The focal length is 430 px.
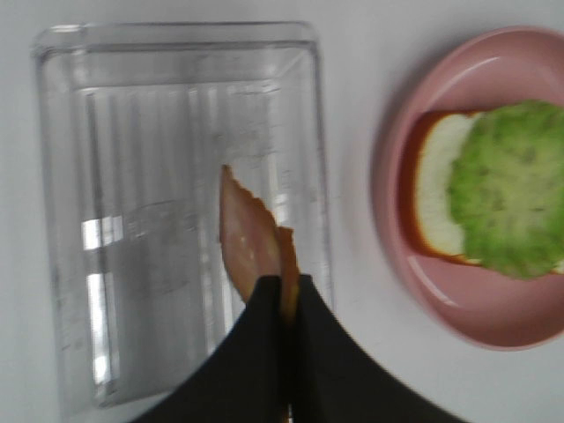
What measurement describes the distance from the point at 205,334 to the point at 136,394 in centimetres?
4.8

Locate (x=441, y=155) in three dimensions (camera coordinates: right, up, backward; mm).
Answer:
(102, 23, -277)

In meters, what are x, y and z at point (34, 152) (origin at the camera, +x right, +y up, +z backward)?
(-0.130, 0.021, -0.233)

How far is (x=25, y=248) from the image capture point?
231 mm

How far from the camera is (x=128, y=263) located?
9.66 inches

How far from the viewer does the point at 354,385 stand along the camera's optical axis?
69 mm

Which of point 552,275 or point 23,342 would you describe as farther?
point 552,275

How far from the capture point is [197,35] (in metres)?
0.21

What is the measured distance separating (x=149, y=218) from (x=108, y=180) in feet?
0.10

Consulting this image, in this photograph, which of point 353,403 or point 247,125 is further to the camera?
point 247,125

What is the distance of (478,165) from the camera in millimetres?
279

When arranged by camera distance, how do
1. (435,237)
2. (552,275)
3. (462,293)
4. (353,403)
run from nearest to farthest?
(353,403)
(435,237)
(462,293)
(552,275)

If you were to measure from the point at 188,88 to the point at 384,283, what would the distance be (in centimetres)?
17.8

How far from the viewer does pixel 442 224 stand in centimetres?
27.7

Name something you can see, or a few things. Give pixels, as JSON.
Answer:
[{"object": "bacon strip", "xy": [249, 238]}]

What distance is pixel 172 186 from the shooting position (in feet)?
0.83

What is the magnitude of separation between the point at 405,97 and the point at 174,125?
0.15 metres

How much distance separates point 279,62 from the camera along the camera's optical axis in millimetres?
238
